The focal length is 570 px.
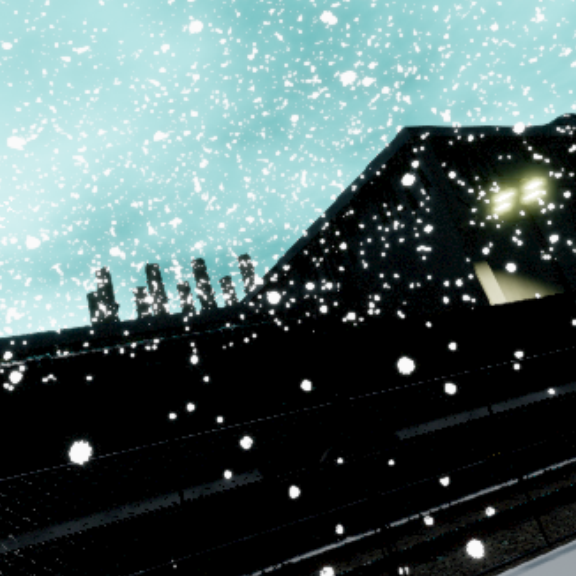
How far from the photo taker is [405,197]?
3152cm

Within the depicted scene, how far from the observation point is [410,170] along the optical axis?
30880 millimetres

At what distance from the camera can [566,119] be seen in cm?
3506

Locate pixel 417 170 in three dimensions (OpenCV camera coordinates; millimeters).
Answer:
(6577, -6285, 29670)

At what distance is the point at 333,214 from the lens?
35.6m

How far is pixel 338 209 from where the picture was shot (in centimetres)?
3504

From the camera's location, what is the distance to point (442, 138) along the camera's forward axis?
1185 inches

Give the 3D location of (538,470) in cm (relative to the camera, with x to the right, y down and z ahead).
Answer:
(571, 412, 1442)

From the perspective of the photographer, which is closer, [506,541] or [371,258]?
[506,541]

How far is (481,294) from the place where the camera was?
1082 inches

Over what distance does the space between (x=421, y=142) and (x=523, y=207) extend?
264 inches

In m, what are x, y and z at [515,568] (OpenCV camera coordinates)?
(2.52, 3.11, 7.13)

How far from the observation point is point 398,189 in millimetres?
31915

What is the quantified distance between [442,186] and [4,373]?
901 inches

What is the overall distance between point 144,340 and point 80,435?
1864 cm

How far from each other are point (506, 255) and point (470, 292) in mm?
3355

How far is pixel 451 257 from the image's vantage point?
96.3ft

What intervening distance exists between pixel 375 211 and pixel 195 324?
12.5 meters

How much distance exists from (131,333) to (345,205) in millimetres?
14797
